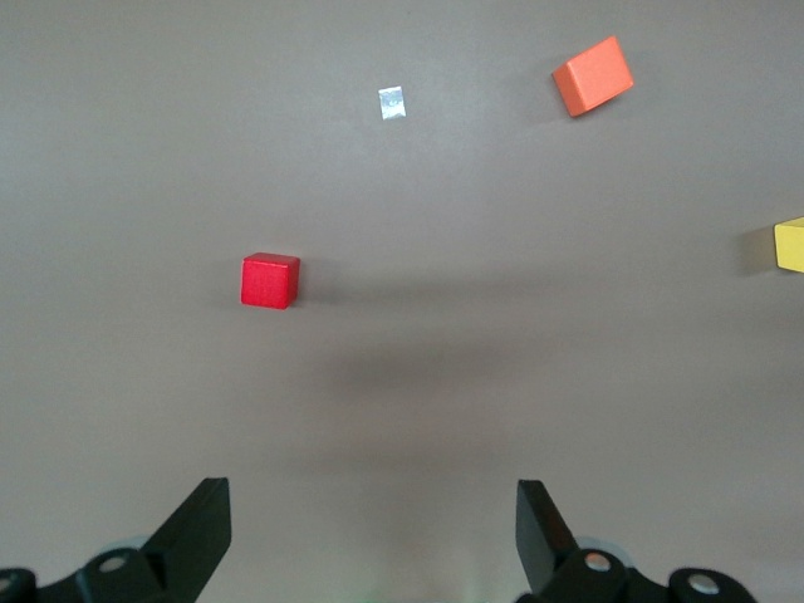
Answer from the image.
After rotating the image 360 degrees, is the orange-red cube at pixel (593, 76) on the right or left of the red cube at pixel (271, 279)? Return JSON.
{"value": "right"}
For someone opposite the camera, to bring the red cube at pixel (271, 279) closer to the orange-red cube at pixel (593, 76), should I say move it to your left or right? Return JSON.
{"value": "left"}
